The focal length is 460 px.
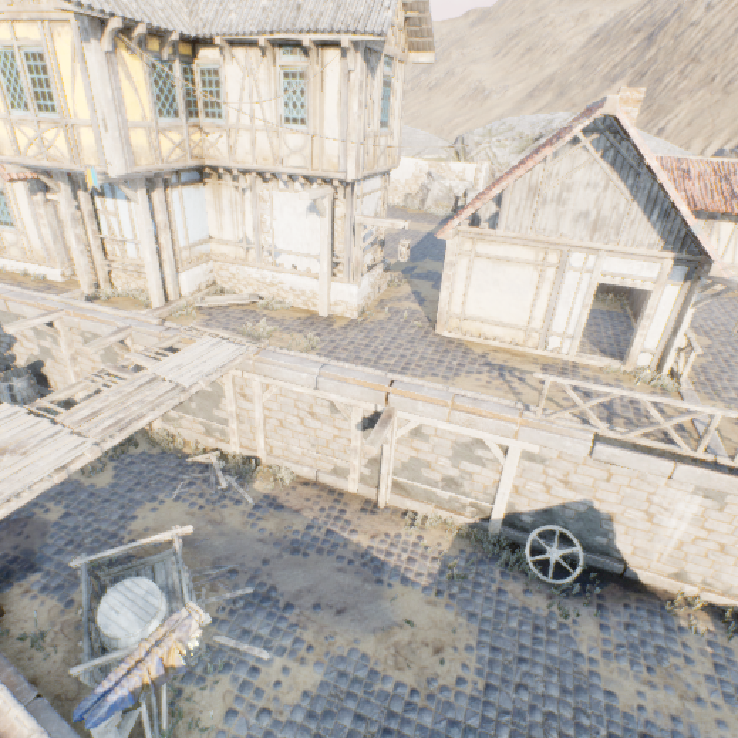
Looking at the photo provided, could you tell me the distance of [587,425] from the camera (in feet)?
30.5

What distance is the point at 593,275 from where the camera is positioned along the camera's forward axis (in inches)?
433

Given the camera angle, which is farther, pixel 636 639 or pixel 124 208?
pixel 124 208

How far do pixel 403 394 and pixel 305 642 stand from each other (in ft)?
17.1

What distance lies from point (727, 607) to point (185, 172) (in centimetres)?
1698

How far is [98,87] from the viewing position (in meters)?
9.38

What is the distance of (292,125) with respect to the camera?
11.4 m

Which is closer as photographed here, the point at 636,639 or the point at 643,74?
the point at 636,639

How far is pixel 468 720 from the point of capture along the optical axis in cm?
781

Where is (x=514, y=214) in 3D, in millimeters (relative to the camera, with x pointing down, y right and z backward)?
(-3770, 3505, -10955)

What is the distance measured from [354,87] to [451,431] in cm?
838

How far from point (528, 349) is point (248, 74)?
33.2 ft

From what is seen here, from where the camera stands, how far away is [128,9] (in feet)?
30.1

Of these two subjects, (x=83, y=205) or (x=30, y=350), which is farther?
(x=30, y=350)

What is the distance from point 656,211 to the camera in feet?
32.5

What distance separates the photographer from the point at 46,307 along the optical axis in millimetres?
13159

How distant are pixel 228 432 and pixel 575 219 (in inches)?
415

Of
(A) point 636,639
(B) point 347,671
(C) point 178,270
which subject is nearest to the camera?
(B) point 347,671

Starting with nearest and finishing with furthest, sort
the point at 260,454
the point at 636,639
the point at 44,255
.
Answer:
1. the point at 636,639
2. the point at 260,454
3. the point at 44,255

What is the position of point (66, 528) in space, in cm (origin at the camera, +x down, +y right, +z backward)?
(368, -705, -1061)

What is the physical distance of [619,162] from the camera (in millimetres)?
9761

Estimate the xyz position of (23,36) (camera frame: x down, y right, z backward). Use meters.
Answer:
(-7.11, -7.38, -9.43)

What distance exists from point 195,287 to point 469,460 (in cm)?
974
